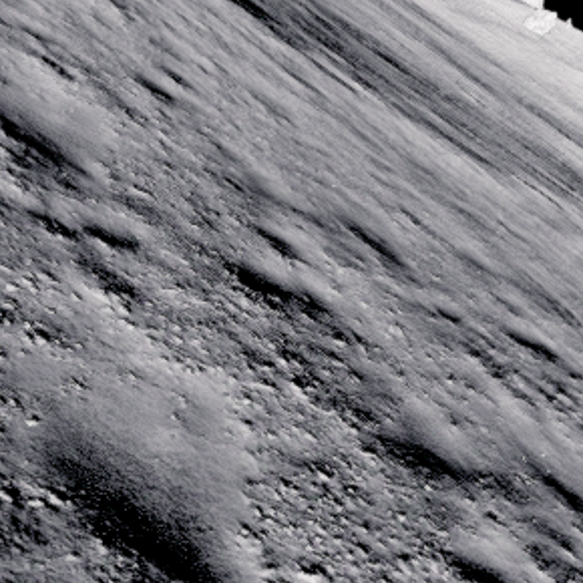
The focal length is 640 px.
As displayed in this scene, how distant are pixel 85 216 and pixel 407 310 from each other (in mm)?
3488

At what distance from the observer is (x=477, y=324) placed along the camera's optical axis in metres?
8.04

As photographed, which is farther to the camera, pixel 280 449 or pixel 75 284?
pixel 75 284

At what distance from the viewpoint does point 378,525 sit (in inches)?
161

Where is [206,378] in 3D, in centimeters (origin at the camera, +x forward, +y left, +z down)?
(457, 56, 63)

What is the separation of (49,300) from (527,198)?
1622 centimetres

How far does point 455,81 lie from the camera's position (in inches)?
1392

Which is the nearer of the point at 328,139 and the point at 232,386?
the point at 232,386

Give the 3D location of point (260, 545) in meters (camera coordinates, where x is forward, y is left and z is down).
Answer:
(3.54, 0.16, 1.44)

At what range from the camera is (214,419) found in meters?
4.25

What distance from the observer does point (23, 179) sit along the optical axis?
18.4ft

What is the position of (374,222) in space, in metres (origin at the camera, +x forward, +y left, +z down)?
(9.28, -1.24, -0.95)

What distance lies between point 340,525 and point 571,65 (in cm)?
8604

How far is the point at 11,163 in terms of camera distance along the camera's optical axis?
5.72 metres

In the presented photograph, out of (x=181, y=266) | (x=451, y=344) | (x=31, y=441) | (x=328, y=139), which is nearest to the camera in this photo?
(x=31, y=441)

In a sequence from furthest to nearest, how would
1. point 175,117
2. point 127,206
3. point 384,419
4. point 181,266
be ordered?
point 175,117, point 127,206, point 181,266, point 384,419

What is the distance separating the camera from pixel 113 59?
917cm

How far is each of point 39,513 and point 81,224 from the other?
2826mm

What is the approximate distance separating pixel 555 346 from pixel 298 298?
4.68 m

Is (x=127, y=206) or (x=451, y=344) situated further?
(x=451, y=344)

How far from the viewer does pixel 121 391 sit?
4094mm

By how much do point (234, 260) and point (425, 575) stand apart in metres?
3.42

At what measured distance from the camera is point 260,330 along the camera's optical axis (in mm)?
5423
